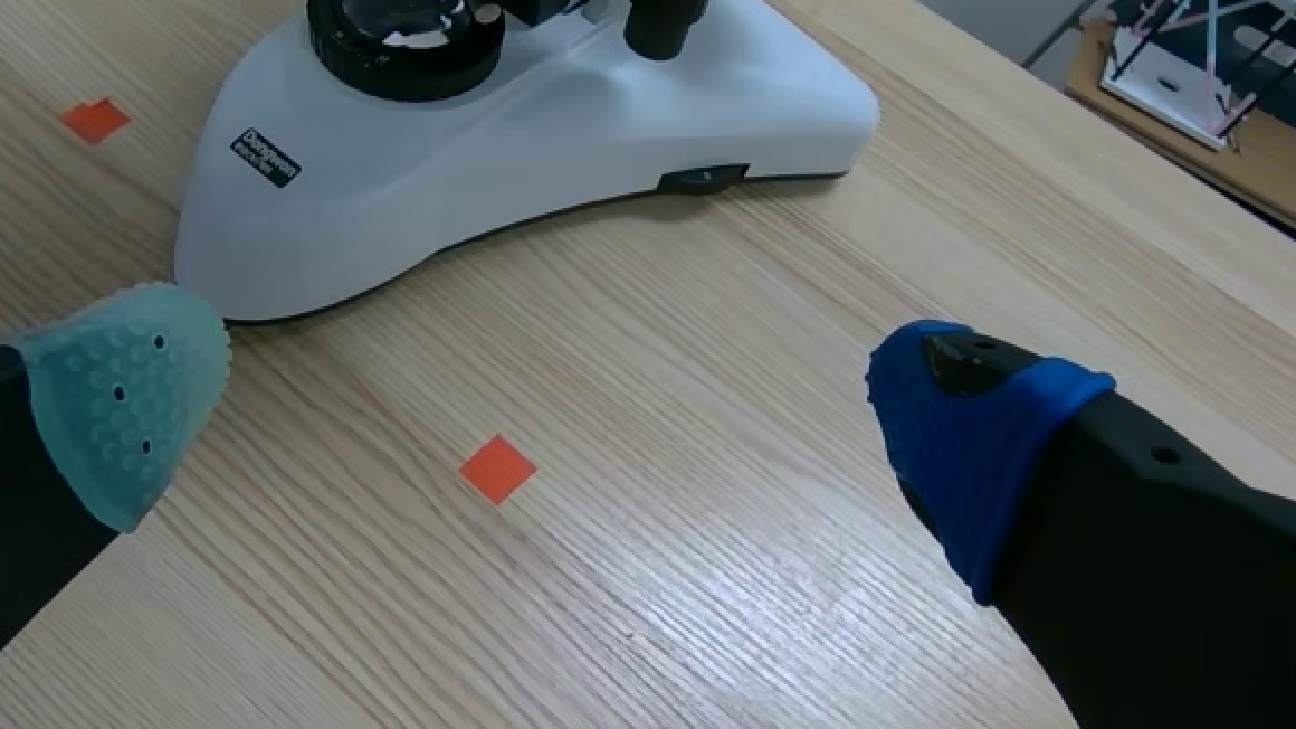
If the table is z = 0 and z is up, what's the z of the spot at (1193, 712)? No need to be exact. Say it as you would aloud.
Twenty-two centimetres.

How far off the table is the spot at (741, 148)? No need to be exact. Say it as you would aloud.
Three centimetres.

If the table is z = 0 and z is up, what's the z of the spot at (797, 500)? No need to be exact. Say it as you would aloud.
Zero centimetres.

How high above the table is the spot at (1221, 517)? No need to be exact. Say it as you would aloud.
Twenty-three centimetres.

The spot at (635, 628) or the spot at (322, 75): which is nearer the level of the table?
The spot at (635, 628).

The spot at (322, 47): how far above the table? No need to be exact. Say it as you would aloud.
Eight centimetres.

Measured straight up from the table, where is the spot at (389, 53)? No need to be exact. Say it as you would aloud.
Eight centimetres.

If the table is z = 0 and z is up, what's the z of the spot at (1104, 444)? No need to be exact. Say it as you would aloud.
Twenty-two centimetres.

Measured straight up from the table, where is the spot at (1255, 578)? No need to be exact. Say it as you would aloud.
Twenty-three centimetres.

